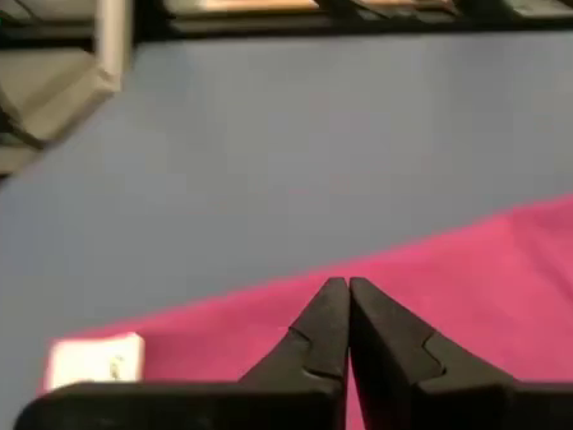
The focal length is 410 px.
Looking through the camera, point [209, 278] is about 0.21 m away.
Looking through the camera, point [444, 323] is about 0.18 m away.
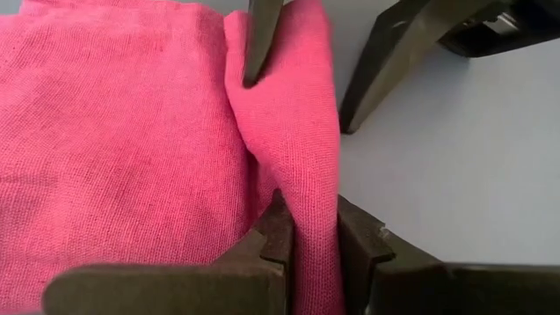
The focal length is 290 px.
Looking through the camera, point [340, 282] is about 0.08 m away.
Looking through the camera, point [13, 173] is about 0.10 m away.
